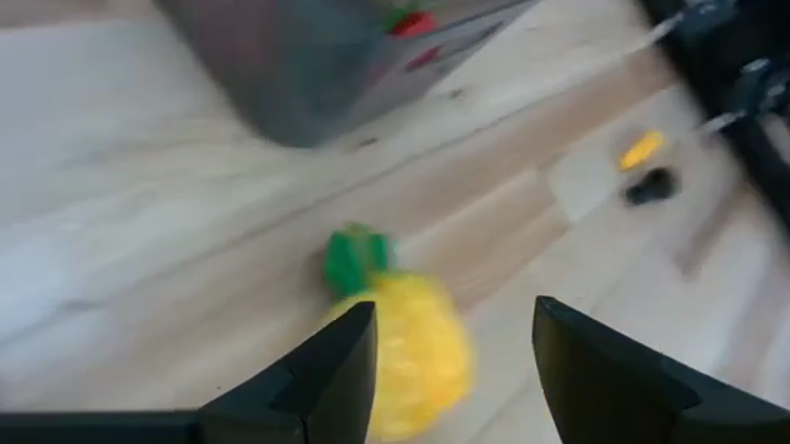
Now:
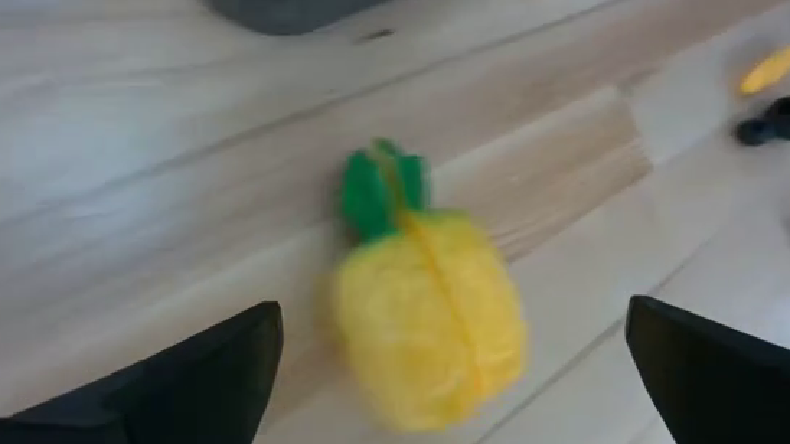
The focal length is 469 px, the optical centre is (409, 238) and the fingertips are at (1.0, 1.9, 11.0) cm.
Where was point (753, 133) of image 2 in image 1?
[637, 196]
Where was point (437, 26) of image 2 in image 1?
[405, 134]
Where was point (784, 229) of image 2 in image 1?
[674, 265]
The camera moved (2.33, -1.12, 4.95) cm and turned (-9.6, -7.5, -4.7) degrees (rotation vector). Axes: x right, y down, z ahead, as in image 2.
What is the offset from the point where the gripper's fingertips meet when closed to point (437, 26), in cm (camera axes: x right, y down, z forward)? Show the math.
In image 1: (405, 134)
Lens distortion: small
Without the rotation = (405, 134) rotated by (9.6, 7.5, 4.7) degrees = (481, 49)
Shift in x = 481 − 437 = 44 px
Pixels from centre = 481 − 409 = 72 px
Depth = (focal length × move right − pixels from centre × move ahead) / shift = (469 × 2.33 − 72 × 4.95) / 44 = (1092.77 − 356.4) / 44 = 736.37 / 44 = 16.7 cm
Right of the camera = (x − centre x) × depth / focal length = (437 − 409) × 16.7 / 469 = 1.0 cm
Down from the camera = (y − centre y) × depth / focal length = (26 − 238) × 16.7 / 469 = -7.5 cm
Offset = (right, down, depth) − fingertips = (1.0, -7.5, 16.7) − (1.0, 1.9, 11.0) = (0.0, -9.4, 5.7) cm
Between the fingers? no
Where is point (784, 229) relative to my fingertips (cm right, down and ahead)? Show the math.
In image 1: (674, 265)
Lens distortion: small, but there's too little parallax to triangulate reliably
Estimated depth ≈ 25.5 cm
Right of the camera ≈ 20.7 cm
Down from the camera ≈ -0.4 cm
Offset = (right, down, depth) − fingertips = (20.7, -0.4, 25.5) − (1.0, 1.9, 11.0) = (19.7, -2.3, 14.5) cm
Between the fingers? no
